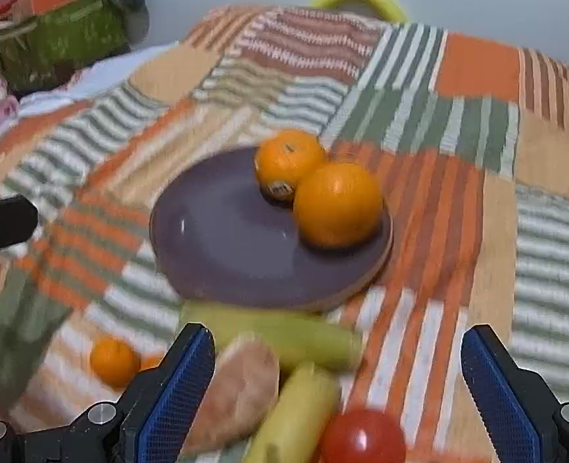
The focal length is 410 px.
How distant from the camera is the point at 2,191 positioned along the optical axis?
374mm

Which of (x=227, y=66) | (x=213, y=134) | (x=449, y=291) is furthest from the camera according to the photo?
(x=227, y=66)

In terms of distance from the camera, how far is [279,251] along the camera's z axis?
0.32 m

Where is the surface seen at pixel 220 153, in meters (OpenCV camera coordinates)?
(-0.062, -0.074, 0.380)

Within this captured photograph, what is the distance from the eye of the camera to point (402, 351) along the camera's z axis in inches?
10.04

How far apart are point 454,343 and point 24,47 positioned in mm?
1692

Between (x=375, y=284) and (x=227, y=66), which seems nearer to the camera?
(x=375, y=284)

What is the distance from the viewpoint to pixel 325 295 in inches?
10.64

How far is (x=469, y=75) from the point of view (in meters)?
0.47

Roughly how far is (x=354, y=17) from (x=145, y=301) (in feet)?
1.87

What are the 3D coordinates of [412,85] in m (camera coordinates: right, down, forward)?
(0.160, -0.187, 0.477)

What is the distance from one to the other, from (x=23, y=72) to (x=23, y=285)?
150.9 centimetres

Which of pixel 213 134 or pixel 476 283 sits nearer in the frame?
pixel 476 283

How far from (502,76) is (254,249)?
1.336 ft

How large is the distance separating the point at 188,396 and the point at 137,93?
19.42 inches

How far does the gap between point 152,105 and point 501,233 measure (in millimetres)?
436

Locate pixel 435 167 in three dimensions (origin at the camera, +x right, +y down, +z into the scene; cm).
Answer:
(14.5, -6.2, 37.1)

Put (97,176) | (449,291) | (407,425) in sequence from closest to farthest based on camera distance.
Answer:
(407,425) → (449,291) → (97,176)

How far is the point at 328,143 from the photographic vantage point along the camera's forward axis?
427 mm

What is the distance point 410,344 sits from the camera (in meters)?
0.26

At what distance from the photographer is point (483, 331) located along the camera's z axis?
0.318 ft

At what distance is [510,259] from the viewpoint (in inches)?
11.46

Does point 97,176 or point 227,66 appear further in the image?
point 227,66
